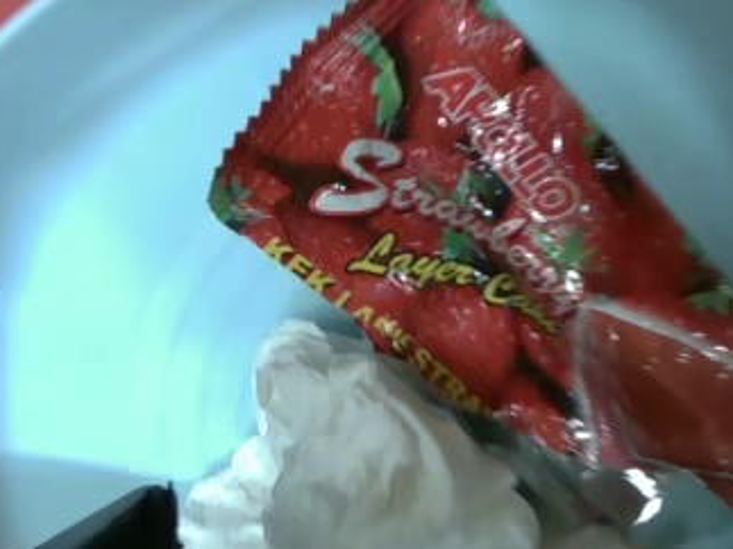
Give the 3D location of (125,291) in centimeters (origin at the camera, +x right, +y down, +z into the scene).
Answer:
(-4.0, 0.3, 13.5)

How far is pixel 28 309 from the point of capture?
0.436 feet

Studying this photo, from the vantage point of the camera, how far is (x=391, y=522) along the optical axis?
10.9cm

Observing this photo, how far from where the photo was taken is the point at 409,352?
111mm

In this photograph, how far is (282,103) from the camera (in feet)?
0.34

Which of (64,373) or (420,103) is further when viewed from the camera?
(64,373)

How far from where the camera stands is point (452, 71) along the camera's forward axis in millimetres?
117

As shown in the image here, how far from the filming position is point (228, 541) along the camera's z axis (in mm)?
126

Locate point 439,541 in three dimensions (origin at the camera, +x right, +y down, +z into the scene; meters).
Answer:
(0.011, 0.040, 0.110)

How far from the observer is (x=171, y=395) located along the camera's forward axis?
0.14 m

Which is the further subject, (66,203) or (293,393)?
(66,203)

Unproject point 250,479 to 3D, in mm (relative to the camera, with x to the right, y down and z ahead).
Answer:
(-19, 35, 130)

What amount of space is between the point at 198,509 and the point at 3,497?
0.113 ft

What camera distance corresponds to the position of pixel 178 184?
130 mm

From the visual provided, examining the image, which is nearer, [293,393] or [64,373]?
[293,393]

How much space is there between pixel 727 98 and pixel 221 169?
3.46 inches

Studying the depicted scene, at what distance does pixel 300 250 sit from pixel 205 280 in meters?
0.04

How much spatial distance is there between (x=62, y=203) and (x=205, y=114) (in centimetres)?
2.7

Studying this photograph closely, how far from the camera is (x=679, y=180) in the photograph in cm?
12.9

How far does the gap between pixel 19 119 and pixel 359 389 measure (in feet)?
0.21
